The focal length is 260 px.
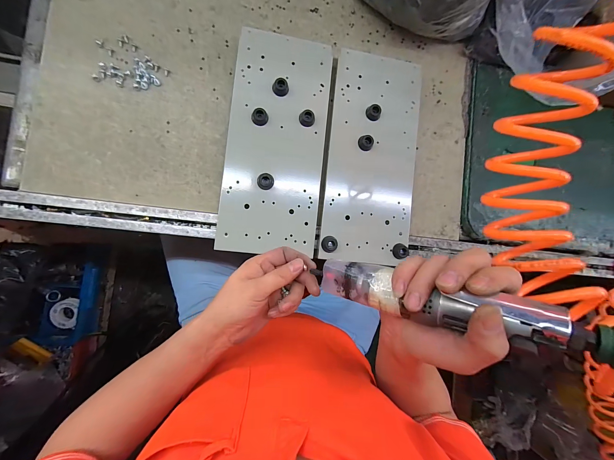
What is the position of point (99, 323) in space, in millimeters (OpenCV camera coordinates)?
(-587, 264, 733)

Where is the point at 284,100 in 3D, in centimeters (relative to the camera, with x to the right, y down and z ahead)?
(-3.5, -20.4, 40.8)

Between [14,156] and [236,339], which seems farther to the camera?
[14,156]

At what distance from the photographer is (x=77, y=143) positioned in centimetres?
38.4

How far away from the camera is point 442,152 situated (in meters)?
0.473

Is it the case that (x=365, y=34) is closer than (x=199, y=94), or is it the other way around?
(x=199, y=94)

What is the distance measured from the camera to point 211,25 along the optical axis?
0.420 metres

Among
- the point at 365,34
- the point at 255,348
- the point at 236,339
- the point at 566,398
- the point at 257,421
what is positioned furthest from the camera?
the point at 566,398

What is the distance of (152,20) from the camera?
40.7 centimetres

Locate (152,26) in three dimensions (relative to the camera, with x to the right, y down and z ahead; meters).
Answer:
(-0.242, -0.319, 0.406)

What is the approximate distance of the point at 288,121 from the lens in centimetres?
40.6

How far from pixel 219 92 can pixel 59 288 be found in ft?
2.240

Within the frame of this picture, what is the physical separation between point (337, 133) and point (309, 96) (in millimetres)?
72

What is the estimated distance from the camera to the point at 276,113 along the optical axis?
0.404 meters

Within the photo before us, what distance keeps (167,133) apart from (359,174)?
1.017 ft

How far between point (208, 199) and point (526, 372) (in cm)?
117.8

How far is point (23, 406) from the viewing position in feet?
2.215

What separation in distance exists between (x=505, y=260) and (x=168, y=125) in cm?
47.9

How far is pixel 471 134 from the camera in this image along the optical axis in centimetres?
48.0

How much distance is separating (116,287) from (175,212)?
2.550ft

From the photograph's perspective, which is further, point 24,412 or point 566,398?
point 566,398

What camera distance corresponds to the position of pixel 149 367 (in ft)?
1.003

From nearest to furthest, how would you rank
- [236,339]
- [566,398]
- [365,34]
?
[236,339]
[365,34]
[566,398]
